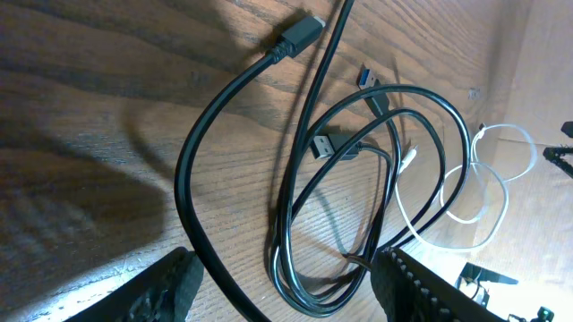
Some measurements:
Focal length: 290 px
Which side of the fingers is the USB plug at pixel column 327, row 146 on, and how far over? Report lengths in cm. Just the number. Positive means right. 2.2
Robot, how far forward along the approach axis is the USB plug at pixel column 327, row 146 from your fingertips? Report lengths in cm. Just the number. 7.9
